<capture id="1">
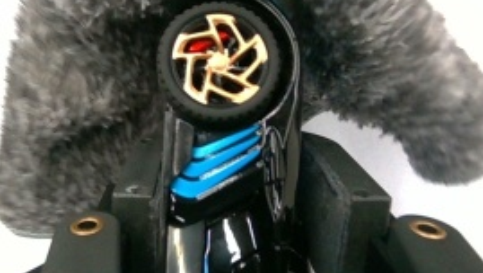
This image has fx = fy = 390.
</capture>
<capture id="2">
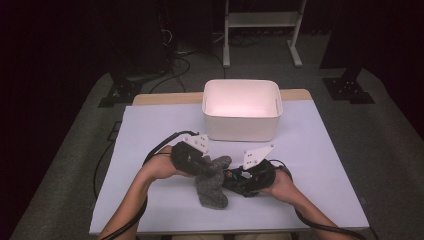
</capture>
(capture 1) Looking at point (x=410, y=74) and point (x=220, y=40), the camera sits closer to point (x=220, y=40).
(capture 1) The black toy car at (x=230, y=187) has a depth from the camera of 8 cm.
